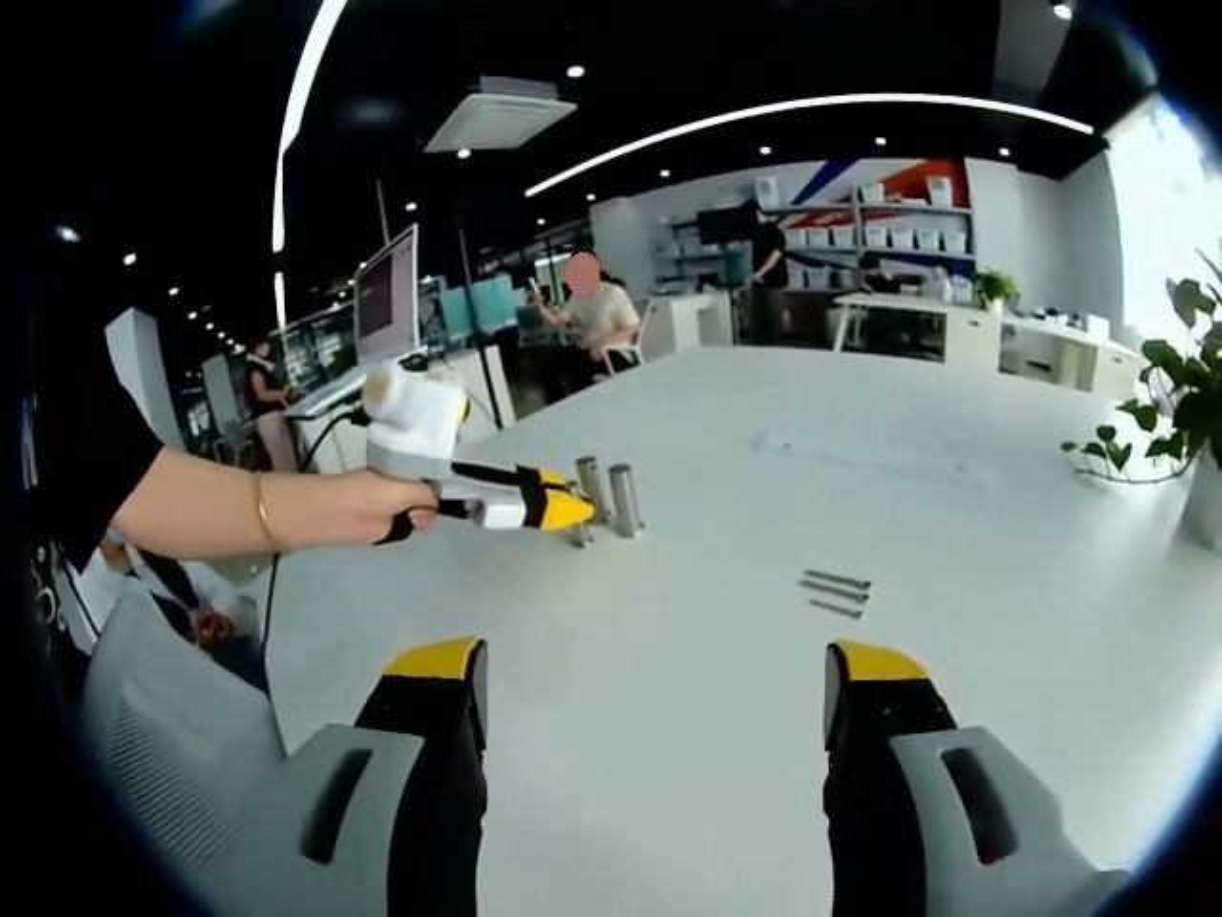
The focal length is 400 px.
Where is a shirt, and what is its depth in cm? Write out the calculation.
Position in the image: (600, 314)
Endpoints: (575, 323), (628, 300)
Size in the image = √((628 − 575)² + (323 − 300)²) = 58 px
True size ≈ 37.7 cm
Distance = focal length × true size / size in the image = 400 × 37.7 / 58 = 260.0 cm
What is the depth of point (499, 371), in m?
2.228
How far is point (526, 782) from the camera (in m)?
0.164
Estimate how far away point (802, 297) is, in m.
4.605
